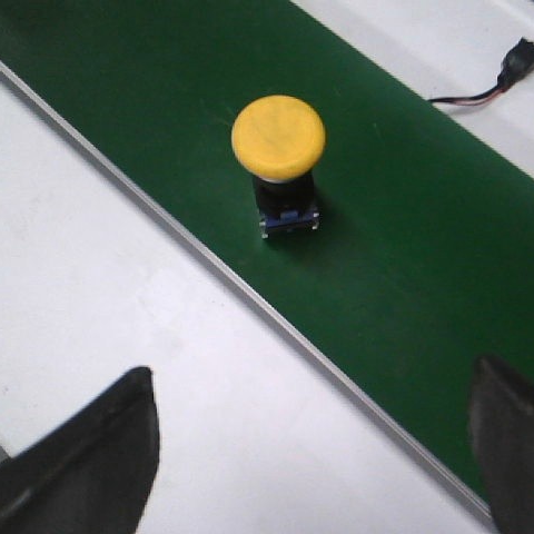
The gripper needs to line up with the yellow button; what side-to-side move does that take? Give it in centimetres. 1.7 to the left
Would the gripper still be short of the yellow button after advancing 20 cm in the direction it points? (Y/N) N
